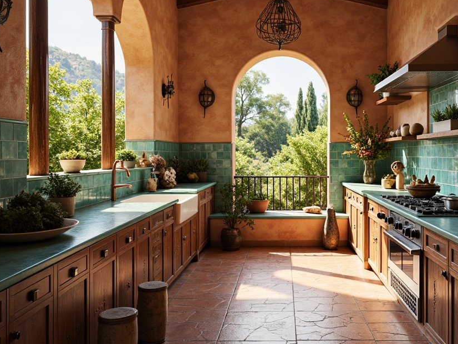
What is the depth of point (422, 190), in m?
4.566
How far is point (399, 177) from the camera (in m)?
5.805
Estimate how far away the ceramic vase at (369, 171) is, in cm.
694.9
